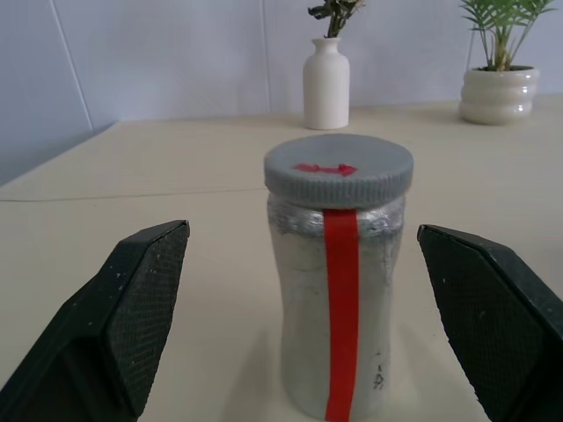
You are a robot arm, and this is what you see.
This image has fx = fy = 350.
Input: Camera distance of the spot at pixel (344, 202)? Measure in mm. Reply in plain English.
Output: Approximately 90mm.
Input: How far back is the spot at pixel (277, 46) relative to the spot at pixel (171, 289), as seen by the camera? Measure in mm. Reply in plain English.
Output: Roughly 591mm.
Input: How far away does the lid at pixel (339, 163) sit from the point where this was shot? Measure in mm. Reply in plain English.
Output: 99mm.
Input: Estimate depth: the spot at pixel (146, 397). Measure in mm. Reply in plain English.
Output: About 71mm.
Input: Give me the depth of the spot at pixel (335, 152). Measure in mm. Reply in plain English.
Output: Around 109mm.
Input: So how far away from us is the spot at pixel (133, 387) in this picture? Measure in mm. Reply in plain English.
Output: It's roughly 65mm from the lens.
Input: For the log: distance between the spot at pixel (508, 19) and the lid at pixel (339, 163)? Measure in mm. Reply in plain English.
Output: 555mm or so.
